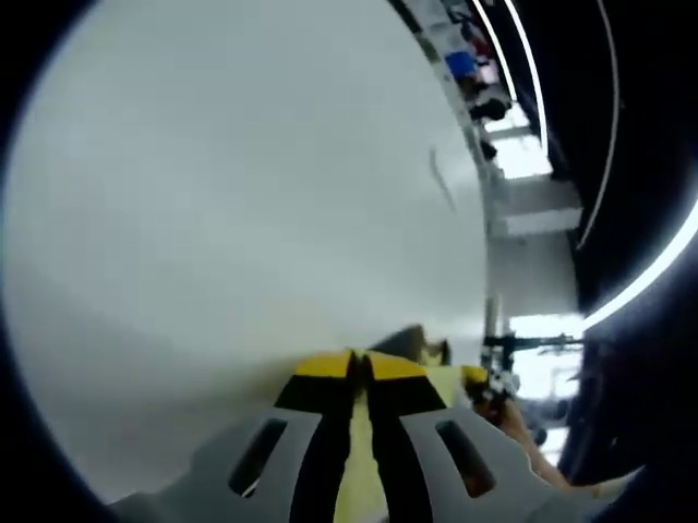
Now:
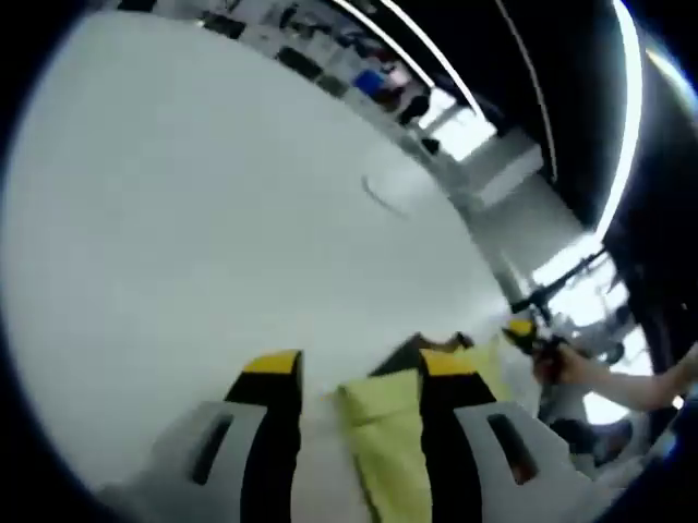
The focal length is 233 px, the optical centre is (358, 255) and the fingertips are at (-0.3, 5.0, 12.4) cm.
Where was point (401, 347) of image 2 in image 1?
[402, 332]
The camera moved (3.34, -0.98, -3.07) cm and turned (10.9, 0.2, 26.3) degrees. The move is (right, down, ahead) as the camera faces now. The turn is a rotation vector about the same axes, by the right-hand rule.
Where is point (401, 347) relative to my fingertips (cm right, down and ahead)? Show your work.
Match in image 1: (402, 332)
Lens distortion: small
With the camera's turn undone = (402, 332) rotated by (-10.9, -0.2, -26.3) degrees = (447, 353)
Parallax in x = 447 - 401 = 46 px
Pixels from centre = 447 - 358 = 89 px
Depth = (focal length · move right - pixels from centre · move ahead) / parallax = (233 · 3.34 - 89 · (-3.07)) / 46 = (778.22 - (-273.23)) / 46 = 1051.45 / 46 = 22.9 cm
Right of the camera ≈ 4.6 cm
Down from the camera ≈ 9.7 cm
Offset = (right, down, depth) - fingertips = (4.6, 9.7, 22.9) - (-0.3, 5.0, 12.4) = (4.9, 4.7, 10.5) cm
Would closing now pinch that exact spot? no
